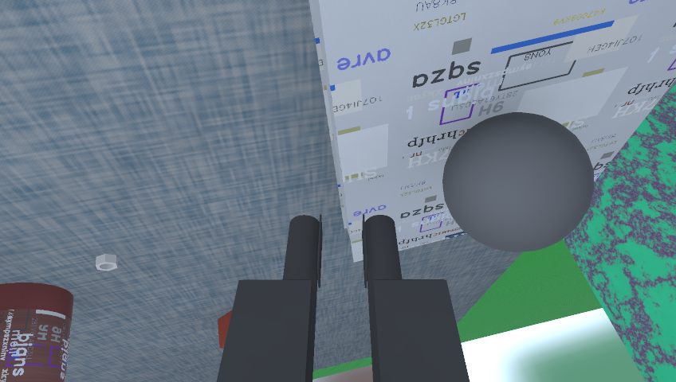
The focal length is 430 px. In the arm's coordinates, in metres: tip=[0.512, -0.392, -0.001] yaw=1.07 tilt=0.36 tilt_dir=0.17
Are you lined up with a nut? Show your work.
Nut: at (106, 262)
Where the gripper would land: (316, 131)
Error right in the picture ≈ -0.115 m
Error up in the picture ≈ -0.066 m
Picture right, in the arm's axes = (cos(yaw), sin(yaw)) = (cos(1.07), sin(1.07)) = (0.480, 0.877)
Picture up, in the arm's axes = (-sin(yaw), cos(yaw)) = (-0.877, 0.480)
Move = error right · picture right + error up · picture up = -0.115 · (0.480, 0.877) + (-0.066) · (-0.877, 0.480) = (0.003, -0.133) m
New position = tip + move = (0.512, -0.392) + (0.003, -0.133) = (0.515, -0.525) m
Distance to move = √(0.003² + (-0.133)²) = 0.133 m
Lined up (within 0.02 m)? 0.133 ≥ 0.02, so no
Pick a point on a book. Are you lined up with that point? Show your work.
Book: at (471, 77)
Where the gripper would land: (316, 131)
Error right in the picture ≈ 0.050 m
Error up in the picture ≈ 0.041 m
Picture right, in the arm's axes = (cos(yaw), sin(yaw)) = (cos(1.07), sin(1.07)) = (0.480, 0.877)
Picture up, in the arm's axes = (-sin(yaw), cos(yaw)) = (-0.877, 0.480)
Move = error right · picture right + error up · picture up = 0.050 · (0.480, 0.877) + 0.041 · (-0.877, 0.480) = (-0.012, 0.064) m
New position = tip + move = (0.512, -0.392) + (-0.012, 0.064) = (0.500, -0.328) m
Distance to move = √((-0.012)² + 0.064²) = 0.065 m
Lined up (within 0.02 m)? 0.065 ≥ 0.02, so no
